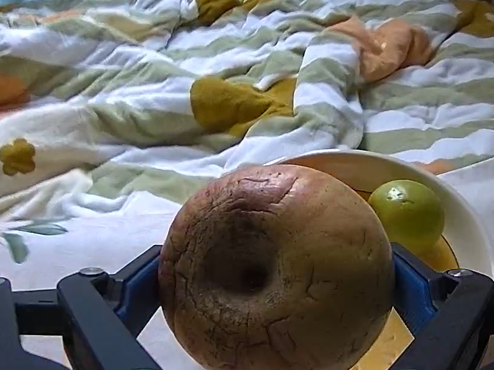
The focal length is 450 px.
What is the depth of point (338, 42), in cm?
80.6
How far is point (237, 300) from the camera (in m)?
0.107
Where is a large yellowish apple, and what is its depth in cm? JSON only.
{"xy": [274, 263], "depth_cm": 10.8}
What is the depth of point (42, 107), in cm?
67.5
